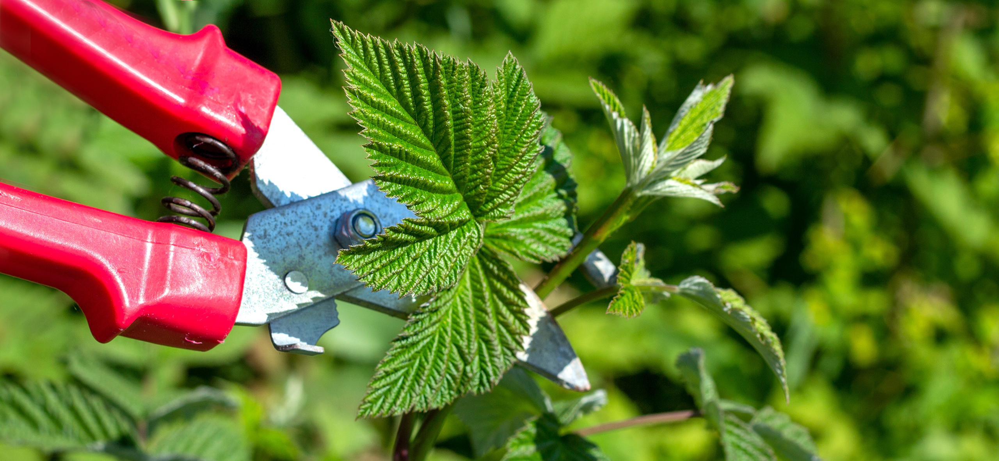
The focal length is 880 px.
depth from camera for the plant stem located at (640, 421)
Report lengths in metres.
Around 0.239m.

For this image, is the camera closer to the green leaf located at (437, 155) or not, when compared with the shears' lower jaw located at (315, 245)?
Yes.

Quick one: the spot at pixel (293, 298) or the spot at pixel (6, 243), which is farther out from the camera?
The spot at pixel (293, 298).

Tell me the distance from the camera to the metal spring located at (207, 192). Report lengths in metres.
Around 0.208m.

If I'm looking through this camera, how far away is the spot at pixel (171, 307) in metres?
Around 0.186m.

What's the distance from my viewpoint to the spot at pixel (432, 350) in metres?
Around 0.185m.

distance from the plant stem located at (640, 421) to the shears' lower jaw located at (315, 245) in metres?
Around 0.099m.

